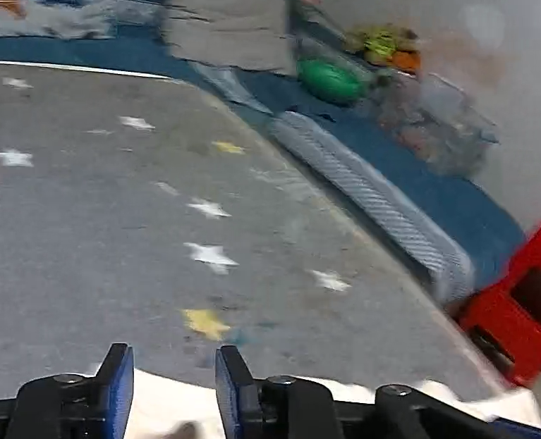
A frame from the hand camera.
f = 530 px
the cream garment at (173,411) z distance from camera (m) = 0.19
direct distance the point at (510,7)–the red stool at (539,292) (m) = 1.12
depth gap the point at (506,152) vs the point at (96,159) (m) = 1.58
